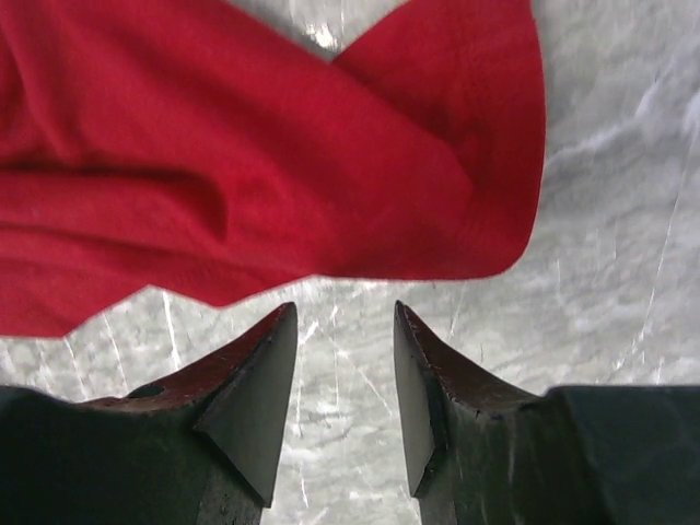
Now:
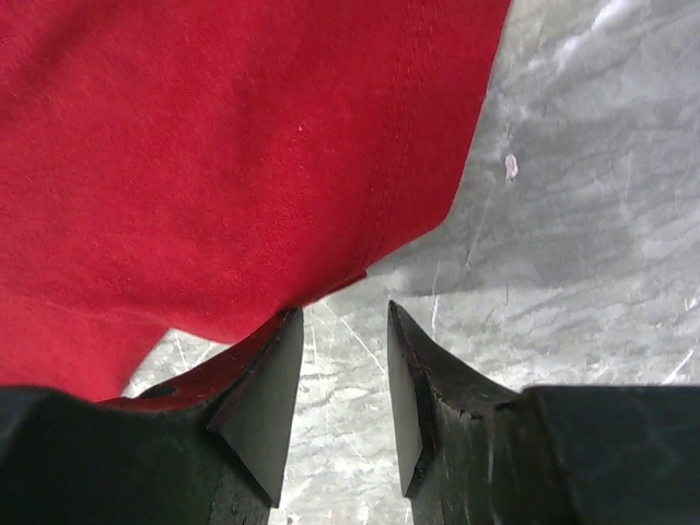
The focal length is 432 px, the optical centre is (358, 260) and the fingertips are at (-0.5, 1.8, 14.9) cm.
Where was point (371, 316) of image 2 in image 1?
[381, 368]
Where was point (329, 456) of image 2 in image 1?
[344, 486]
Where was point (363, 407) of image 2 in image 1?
[374, 442]
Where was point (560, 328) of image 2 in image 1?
[522, 382]
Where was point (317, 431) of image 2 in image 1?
[336, 462]
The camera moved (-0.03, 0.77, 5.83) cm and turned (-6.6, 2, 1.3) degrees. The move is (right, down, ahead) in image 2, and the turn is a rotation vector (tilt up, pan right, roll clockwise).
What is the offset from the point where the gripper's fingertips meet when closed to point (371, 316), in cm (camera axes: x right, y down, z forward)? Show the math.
Match in image 1: (381, 368)
Lens distortion: small
Corrected for the turn = (381, 368) rotated by (6.6, -2, -1.3) degrees = (367, 316)
Shift in x = 367 − 371 = -4 px, too small to triangulate
Depth by eye ≈ 16.7 cm
Right of the camera = (x − centre x) × depth ÷ focal length = (371 − 358) × 16.7 ÷ 432 = 0.5 cm
Down from the camera = (y − centre y) × depth ÷ focal length = (316 − 260) × 16.7 ÷ 432 = 2.2 cm
Offset = (right, down, depth) − fingertips = (0.5, 2.2, 16.7) − (-0.5, 1.8, 14.9) = (1.0, 0.4, 1.8) cm
Between the fingers? maybe
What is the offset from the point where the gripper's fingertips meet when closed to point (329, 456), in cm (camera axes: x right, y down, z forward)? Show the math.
Match in image 1: (344, 486)
Lens distortion: small
Corrected for the turn = (344, 486) rotated by (6.6, -2, -1.3) degrees = (334, 427)
Shift in y = 427 − 456 = -29 px
Pixels from centre = 427 − 260 = 167 px
Depth = (focal length × move down − pixels from centre × move ahead) ÷ shift = (432 × 0.77 − 167 × 5.83) ÷ (-29) = (332.64 − 973.61) ÷ (-29) = -640.97 ÷ (-29) = 22.1 cm
Right of the camera = (x − centre x) × depth ÷ focal length = (329 − 358) × 22.1 ÷ 432 = -1.5 cm
Down from the camera = (y − centre y) × depth ÷ focal length = (456 − 260) × 22.1 ÷ 432 = 10.0 cm
Offset = (right, down, depth) − fingertips = (-1.5, 10.0, 22.1) − (-0.5, 1.8, 14.9) = (-1.0, 8.2, 7.2) cm
Between the fingers? no
